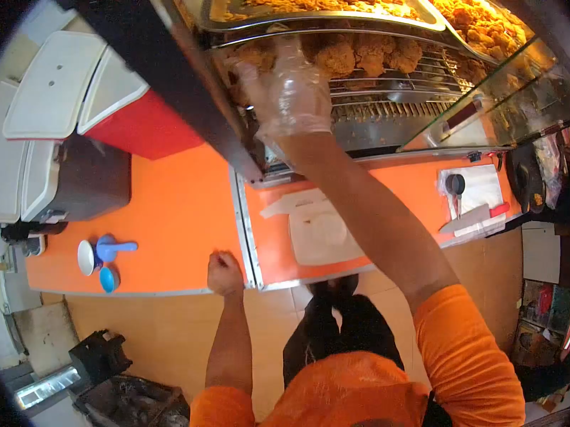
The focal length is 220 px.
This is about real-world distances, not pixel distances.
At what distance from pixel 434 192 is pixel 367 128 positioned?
0.316m

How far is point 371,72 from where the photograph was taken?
25.5cm

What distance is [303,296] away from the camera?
1.391 metres

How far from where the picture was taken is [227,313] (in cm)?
44.8

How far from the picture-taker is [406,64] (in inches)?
9.31

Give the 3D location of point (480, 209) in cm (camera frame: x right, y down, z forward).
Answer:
(64.1, -1.5, 50.4)

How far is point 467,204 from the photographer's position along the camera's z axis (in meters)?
0.508

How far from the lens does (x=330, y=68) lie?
22.7 centimetres

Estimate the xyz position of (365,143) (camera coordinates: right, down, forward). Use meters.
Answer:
(0.169, -0.150, 0.425)

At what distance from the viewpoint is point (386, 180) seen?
0.588 m

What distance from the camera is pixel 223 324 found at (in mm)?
423

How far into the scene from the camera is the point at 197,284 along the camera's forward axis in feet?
1.965

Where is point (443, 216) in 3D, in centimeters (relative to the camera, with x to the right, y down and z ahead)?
(47.3, 0.9, 53.3)
